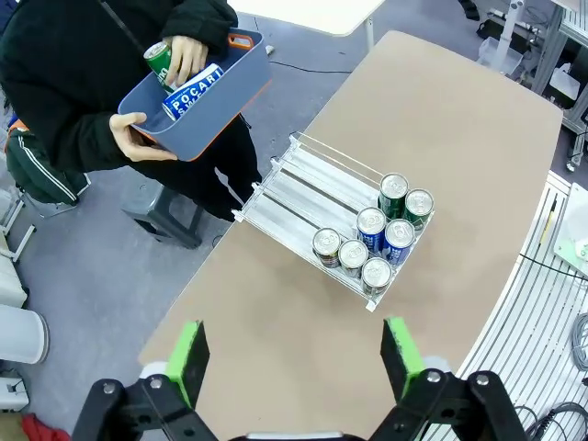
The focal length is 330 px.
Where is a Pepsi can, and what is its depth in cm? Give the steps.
Location: (399, 236)
Endpoints: (384, 240), (412, 244)
Size in the image = sqrt((412 - 384)**2 + (244 - 240)**2) = 28 px
Real size ~ 4.8 cm
Distance from the camera = focal length * real size / size in the image = 330 * 4.8 / 28 = 56.6 cm
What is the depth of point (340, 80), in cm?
200.0
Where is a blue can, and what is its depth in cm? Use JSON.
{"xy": [186, 96], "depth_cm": 56.5}
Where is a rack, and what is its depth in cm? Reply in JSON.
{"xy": [310, 192], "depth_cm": 75.0}
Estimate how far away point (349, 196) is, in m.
0.73
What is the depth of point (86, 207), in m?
2.06
